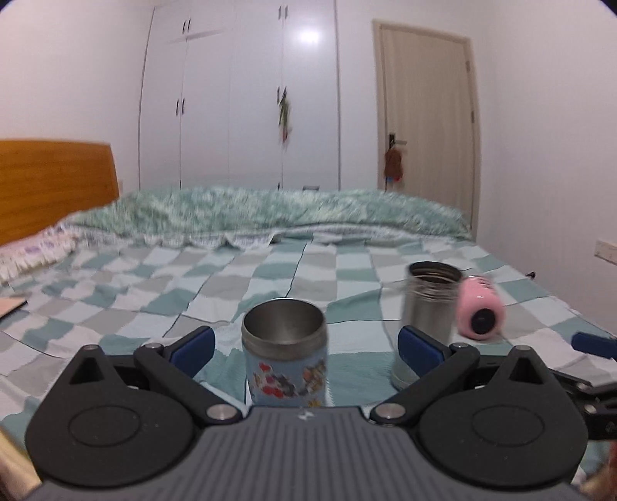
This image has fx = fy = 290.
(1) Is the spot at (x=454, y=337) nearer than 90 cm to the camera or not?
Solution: yep
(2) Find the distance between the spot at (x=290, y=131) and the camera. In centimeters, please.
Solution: Roughly 205.2 cm from the viewpoint.
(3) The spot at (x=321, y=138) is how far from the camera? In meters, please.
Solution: 2.062 m, roughly.
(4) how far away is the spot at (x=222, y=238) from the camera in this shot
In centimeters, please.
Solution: The depth is 97.0 cm.
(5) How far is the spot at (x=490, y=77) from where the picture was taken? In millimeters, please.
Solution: Estimated at 1685 mm.
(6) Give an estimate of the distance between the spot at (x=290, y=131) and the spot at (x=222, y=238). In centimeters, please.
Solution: 141.0 cm or so.
